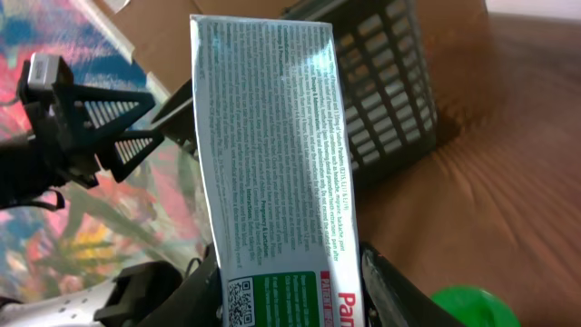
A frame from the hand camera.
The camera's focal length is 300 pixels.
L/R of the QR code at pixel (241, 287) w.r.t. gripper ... left
